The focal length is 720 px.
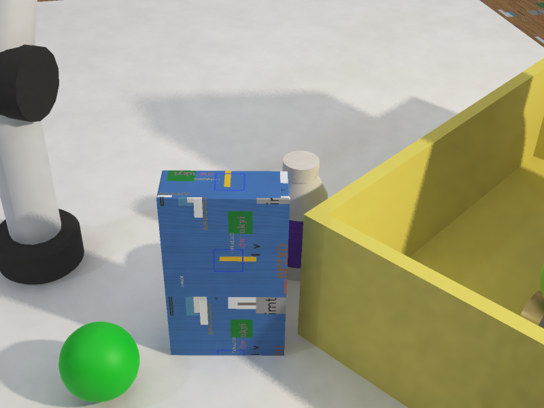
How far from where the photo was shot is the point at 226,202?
1.564 ft

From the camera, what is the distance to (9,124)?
548 millimetres

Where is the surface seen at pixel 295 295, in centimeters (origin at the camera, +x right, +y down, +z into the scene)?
(2.0, 7.9, 61.9)

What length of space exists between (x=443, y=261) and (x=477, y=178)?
10.4 centimetres

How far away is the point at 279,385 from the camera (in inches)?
21.21

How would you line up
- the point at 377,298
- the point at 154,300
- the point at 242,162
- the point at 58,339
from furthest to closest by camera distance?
the point at 242,162 → the point at 154,300 → the point at 58,339 → the point at 377,298

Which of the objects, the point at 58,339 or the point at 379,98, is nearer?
the point at 58,339

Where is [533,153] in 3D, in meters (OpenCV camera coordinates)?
(0.292, -0.057, 0.805)

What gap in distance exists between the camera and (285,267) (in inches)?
20.06

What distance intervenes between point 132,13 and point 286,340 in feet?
2.442

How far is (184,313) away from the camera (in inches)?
21.05

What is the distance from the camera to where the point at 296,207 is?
23.21 inches

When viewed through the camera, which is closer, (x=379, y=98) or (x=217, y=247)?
(x=217, y=247)

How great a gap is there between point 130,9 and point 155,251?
2.067ft

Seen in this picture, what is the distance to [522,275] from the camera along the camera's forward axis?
640mm

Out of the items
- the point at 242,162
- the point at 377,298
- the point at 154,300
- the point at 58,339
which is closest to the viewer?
the point at 377,298

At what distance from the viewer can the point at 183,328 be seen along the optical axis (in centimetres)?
54.3

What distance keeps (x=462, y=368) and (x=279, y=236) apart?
0.148 metres

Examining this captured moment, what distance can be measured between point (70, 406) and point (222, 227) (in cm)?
17.5

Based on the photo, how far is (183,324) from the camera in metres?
0.541

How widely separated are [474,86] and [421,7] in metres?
0.291

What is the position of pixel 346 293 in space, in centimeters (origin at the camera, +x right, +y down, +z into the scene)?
(5.3, 6.4, 51.7)

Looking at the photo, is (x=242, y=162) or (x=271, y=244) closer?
(x=271, y=244)
